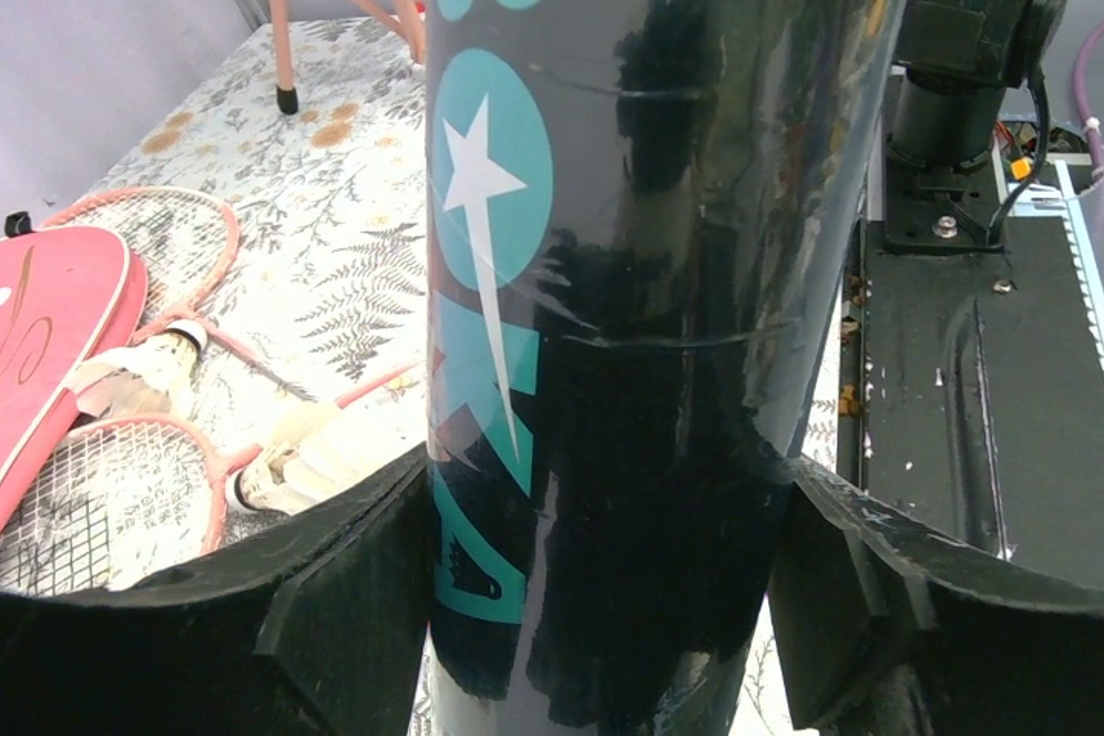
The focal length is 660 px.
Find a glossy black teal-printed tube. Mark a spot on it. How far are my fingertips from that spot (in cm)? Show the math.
Where the fingertips would meet: at (611, 458), depth ≈ 14.9 cm
Glossy black teal-printed tube: at (652, 123), depth ≈ 7.1 cm
Ahead = object depth - fingertip depth = 7.1 - 14.9 = -7.8 cm
Right of the fingertips ≈ 0.6 cm
Down from the fingertips ≈ -4.6 cm
Total distance = sqrt(ahead^2 + right^2 + down^2) = sqrt((-7.8)^2 + 0.6^2 + (-4.6)^2) = 9.1 cm
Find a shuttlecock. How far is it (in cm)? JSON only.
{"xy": [132, 382], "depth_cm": 40.3}
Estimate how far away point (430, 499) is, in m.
0.127
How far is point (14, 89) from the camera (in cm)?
59.2
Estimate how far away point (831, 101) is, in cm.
7.5
